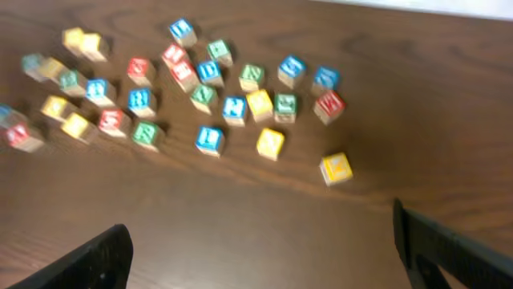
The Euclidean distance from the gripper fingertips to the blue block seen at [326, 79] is 33.5 cm.
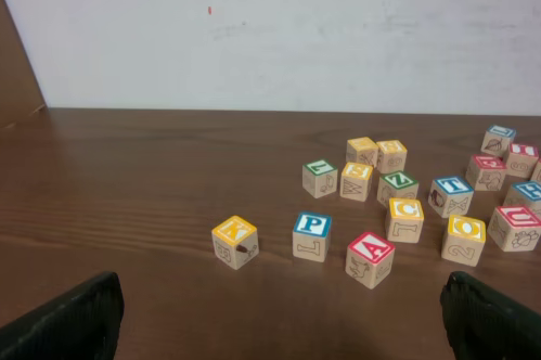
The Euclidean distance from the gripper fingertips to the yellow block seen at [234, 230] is 22.7 cm.
